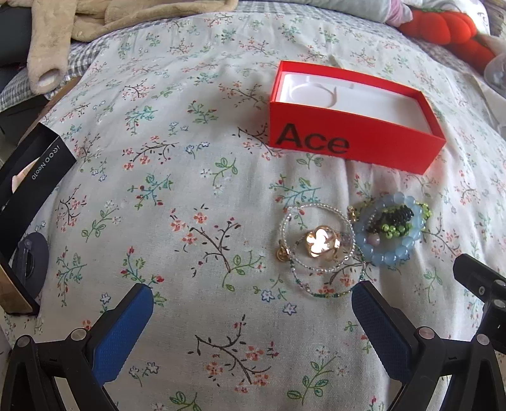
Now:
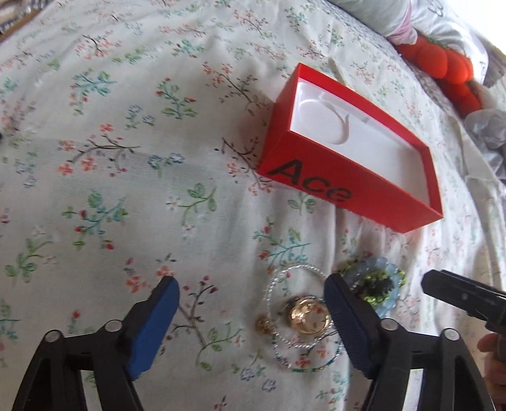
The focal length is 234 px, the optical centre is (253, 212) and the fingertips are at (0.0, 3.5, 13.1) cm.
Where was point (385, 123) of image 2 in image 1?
[371, 84]
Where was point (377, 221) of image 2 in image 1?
[388, 165]
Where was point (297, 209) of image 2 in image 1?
[306, 164]
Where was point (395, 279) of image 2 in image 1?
[415, 208]
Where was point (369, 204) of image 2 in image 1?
[369, 147]
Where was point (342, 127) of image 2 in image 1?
[332, 97]
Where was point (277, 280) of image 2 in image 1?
[293, 216]
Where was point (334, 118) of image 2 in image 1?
[323, 92]
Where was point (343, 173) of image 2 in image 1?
[333, 123]
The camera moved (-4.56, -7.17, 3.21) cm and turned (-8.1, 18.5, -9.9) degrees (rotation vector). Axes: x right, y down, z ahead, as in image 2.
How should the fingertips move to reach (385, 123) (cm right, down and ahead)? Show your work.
Match in image 1: (371, 84)
Lens distortion: too large to triangulate
Estimated depth ≈ 20.3 cm
Right of the camera ≈ 13.7 cm
Down from the camera ≈ -9.3 cm
Offset = (right, down, depth) - fingertips = (13.7, -9.3, 20.3) - (0.0, 3.5, 13.1) = (13.7, -12.8, 7.2) cm
Between the fingers? no
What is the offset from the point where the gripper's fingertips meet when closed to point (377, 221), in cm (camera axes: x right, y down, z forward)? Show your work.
Match in image 1: (388, 165)
Lens distortion: significant, but it mostly cancels in the depth
Without the rotation = (388, 165) rotated by (8.1, -18.5, 9.9) degrees = (311, 153)
Shift in y = 153 - 221 = -68 px
Pixels from centre = 153 - 212 = -59 px
Depth = (focal length · move down - pixels from centre · move ahead) / shift = (234 · (-7.17) - (-59) · 3.21) / (-68) = (-1677.78 - (-189.39)) / (-68) = -1488.39 / (-68) = 21.9 cm
Right of the camera ≈ 12.9 cm
Down from the camera ≈ 0.9 cm
Offset = (right, down, depth) - fingertips = (12.9, 0.9, 21.9) - (0.0, 3.5, 13.1) = (12.9, -2.6, 8.8) cm
Between the fingers? no
